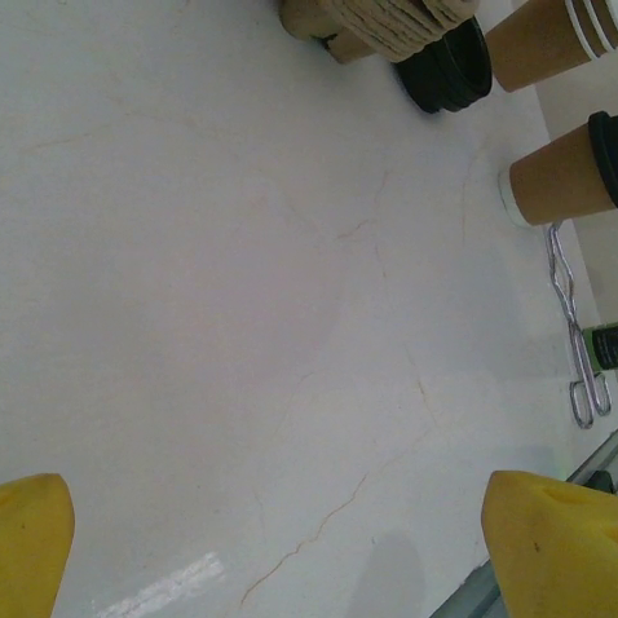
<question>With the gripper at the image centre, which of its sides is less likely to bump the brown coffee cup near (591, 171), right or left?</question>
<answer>Left</answer>
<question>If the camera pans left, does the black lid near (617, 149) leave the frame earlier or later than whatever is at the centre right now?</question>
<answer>Earlier</answer>
